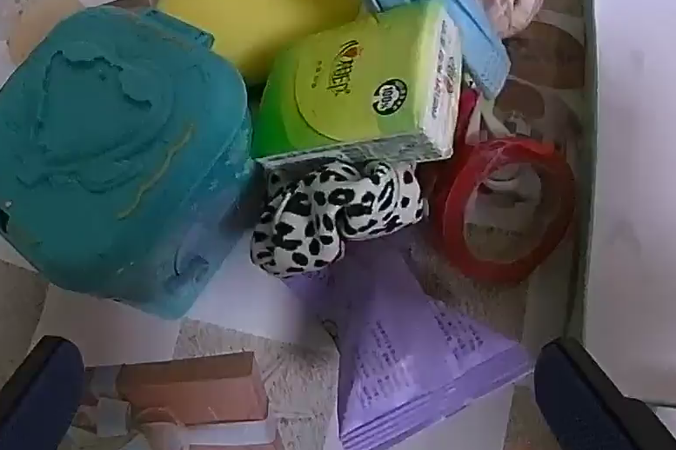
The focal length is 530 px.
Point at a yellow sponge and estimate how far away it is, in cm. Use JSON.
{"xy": [256, 17], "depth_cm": 22.4}
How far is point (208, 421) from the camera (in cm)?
19.0
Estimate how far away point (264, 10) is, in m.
0.224
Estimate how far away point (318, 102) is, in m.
0.158
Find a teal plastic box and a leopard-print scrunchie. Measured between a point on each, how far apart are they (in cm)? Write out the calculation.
Teal plastic box: at (99, 174), depth ≈ 13.7 cm
Leopard-print scrunchie: at (334, 217), depth ≈ 14.1 cm
Gap across the image ≈ 6.4 cm
Depth gap = 14.1 − 13.7 = 0.4 cm
Straight-line distance = √(gap across the image² + depth gap²) = √(6.4² + 0.4²) = 6.4 cm
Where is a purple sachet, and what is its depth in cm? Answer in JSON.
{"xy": [412, 365], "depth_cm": 15.3}
